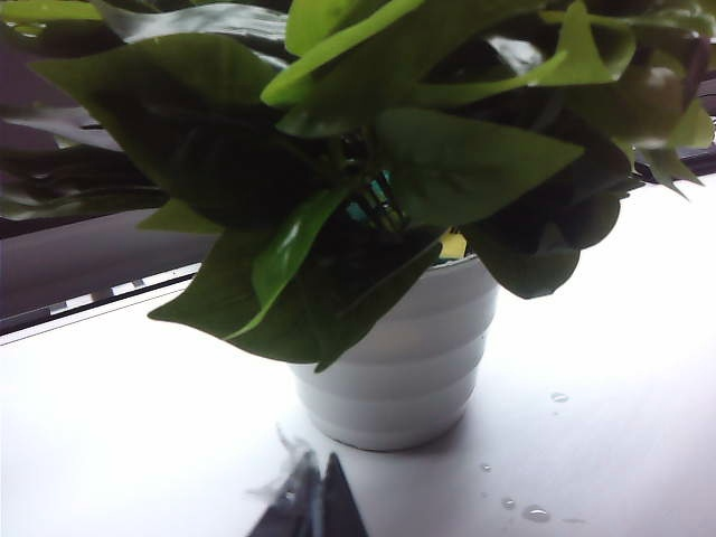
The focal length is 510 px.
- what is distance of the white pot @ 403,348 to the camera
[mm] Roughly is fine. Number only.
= 258
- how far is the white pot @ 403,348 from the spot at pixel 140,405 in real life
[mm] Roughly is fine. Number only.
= 211
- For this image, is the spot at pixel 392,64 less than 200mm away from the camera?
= Yep.
